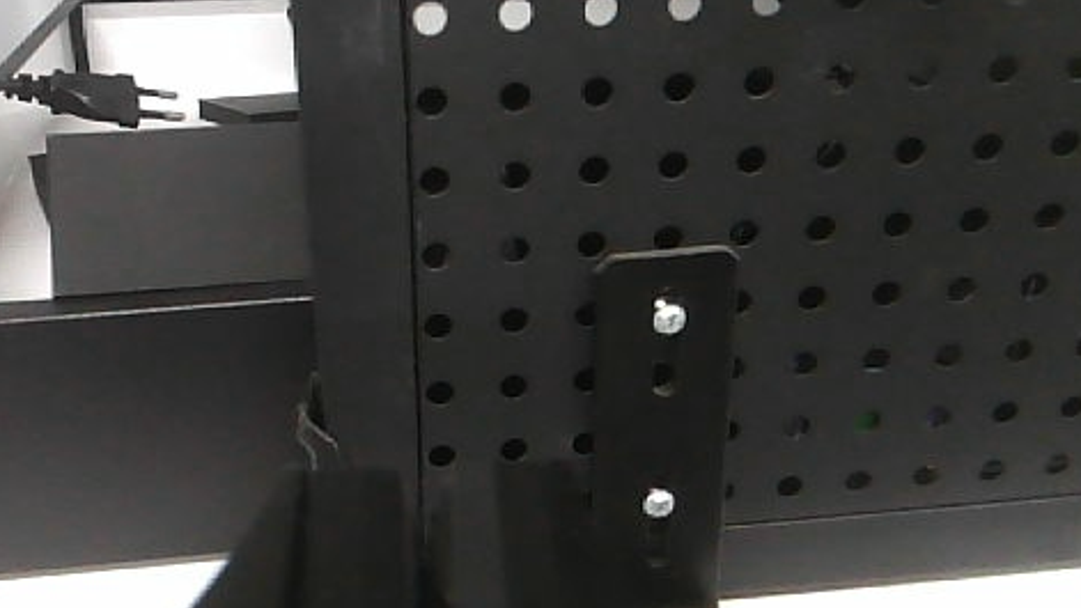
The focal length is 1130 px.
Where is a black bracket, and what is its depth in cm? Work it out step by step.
Location: (666, 304)
Opposite edges: (596, 427), (726, 429)
Span in the image = sqrt((726 - 596)^2 + (429 - 427)^2) = 130 px
Physical span ≈ 2.9 cm
Distance from the camera = focal length * physical span / span in the image = 1130 * 2.9 / 130 = 25.2 cm
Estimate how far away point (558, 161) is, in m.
0.219
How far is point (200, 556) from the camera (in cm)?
29.0
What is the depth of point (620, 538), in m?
0.253
